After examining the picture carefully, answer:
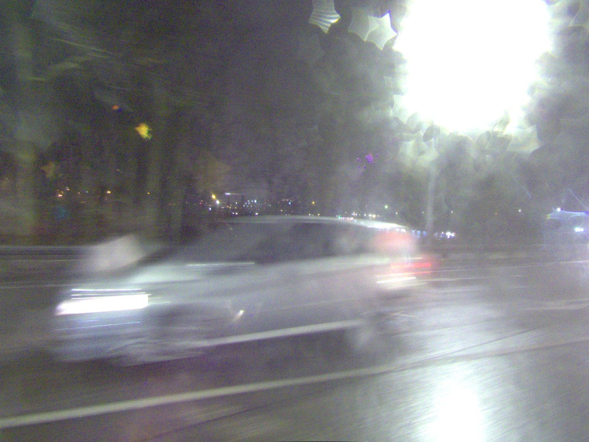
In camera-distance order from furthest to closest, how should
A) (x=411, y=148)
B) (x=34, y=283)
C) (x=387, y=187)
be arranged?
(x=411, y=148), (x=387, y=187), (x=34, y=283)

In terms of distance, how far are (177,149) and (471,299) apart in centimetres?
1294

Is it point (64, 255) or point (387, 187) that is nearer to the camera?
point (64, 255)

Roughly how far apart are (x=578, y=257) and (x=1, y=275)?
22.0 metres

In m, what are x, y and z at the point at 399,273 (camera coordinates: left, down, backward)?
(-1.42, 0.69, -4.83)

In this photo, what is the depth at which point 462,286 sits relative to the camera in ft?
29.0

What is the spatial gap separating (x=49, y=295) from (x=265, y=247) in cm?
731

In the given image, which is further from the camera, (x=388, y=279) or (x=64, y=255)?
(x=64, y=255)

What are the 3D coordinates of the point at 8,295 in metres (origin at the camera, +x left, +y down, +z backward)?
(5.28, 1.33, -7.09)

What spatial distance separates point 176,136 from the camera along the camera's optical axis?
15.9 meters

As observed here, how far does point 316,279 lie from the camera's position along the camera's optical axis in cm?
440

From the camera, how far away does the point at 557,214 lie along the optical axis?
17.3 metres

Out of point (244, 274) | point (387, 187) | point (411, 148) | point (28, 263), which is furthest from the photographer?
point (411, 148)

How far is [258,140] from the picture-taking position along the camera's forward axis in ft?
47.4

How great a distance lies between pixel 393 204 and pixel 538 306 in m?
17.1

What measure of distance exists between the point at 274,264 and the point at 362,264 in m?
1.20

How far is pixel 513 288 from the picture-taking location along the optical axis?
8743 mm

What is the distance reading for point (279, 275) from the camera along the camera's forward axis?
4.26 m

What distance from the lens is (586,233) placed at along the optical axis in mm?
24026

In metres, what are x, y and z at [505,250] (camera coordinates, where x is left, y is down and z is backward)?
(-9.38, 1.26, -15.54)

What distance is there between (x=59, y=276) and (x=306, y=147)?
14.6 metres

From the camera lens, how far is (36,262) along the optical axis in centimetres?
929

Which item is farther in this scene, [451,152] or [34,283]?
[451,152]
